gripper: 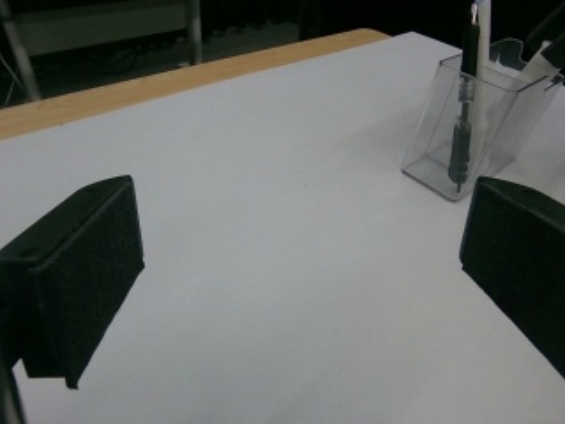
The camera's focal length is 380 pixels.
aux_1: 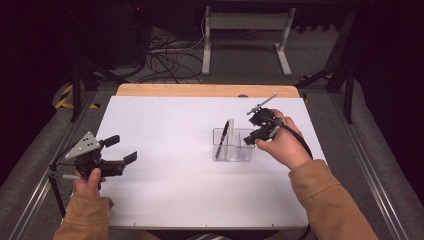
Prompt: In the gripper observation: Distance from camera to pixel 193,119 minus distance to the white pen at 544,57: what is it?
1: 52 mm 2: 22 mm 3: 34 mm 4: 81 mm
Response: 4

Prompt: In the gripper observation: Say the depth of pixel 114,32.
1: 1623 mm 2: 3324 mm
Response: 1

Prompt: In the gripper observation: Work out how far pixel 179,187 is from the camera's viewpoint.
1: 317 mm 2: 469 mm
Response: 1

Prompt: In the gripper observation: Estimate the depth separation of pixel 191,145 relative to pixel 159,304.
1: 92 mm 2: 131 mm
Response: 2

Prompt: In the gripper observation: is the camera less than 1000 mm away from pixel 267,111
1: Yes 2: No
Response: 1

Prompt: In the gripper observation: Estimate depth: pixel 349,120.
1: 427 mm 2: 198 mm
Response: 1

